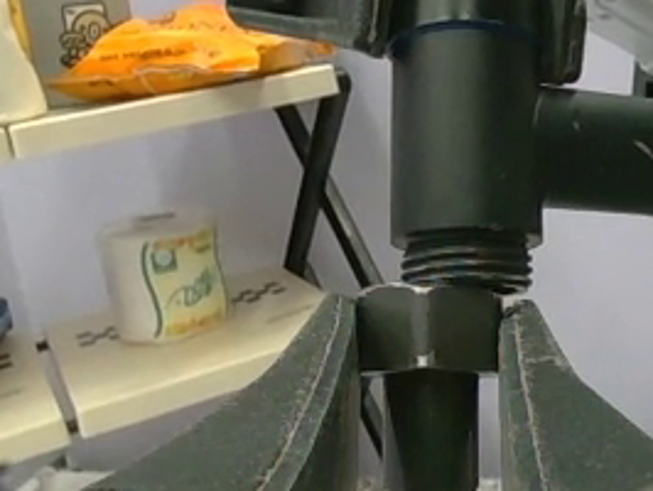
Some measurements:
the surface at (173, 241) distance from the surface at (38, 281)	40.4 centimetres
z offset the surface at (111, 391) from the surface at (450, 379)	59.3 centimetres
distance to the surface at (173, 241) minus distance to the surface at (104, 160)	-26.3 centimetres
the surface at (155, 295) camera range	82.1 centimetres
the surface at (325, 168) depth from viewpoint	83.1 centimetres
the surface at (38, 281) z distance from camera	116.3 centimetres
